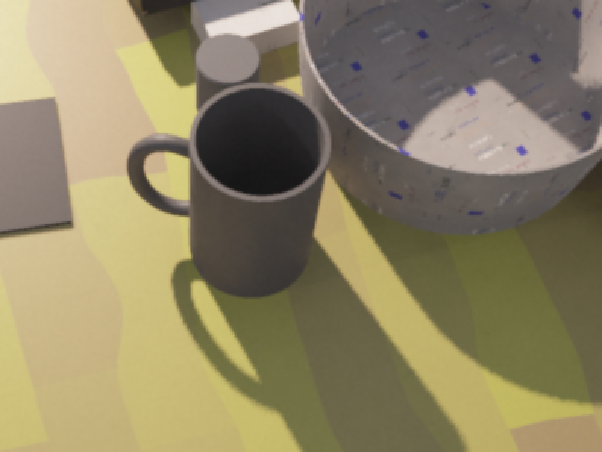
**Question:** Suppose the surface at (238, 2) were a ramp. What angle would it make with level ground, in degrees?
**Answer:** 0

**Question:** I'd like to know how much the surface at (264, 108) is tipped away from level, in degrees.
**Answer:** 90

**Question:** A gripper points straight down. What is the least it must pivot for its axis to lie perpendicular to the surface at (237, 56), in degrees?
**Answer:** 0

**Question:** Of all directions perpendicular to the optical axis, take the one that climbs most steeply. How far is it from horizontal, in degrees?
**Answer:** 31

